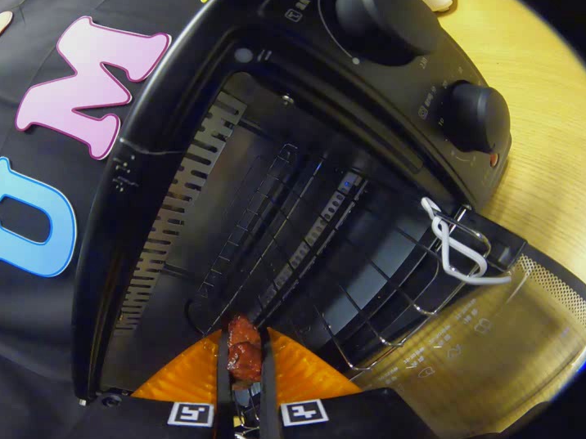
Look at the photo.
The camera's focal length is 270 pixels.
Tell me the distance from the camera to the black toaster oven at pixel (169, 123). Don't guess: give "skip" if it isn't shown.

6.0 centimeters

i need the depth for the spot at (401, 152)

10.0 centimeters

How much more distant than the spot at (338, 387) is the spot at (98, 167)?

39.9 centimeters

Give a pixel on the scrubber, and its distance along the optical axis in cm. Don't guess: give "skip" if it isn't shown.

skip

